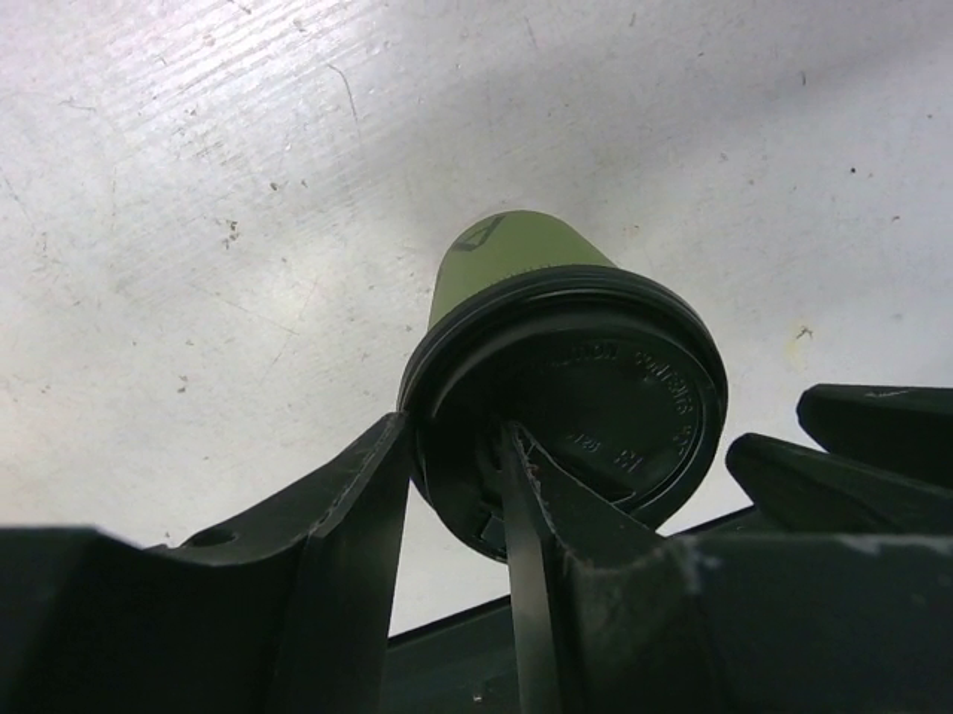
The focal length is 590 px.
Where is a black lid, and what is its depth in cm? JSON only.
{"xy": [584, 353], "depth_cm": 13.8}
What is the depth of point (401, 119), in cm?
21.6
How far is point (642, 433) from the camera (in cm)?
15.2
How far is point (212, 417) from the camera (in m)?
0.277
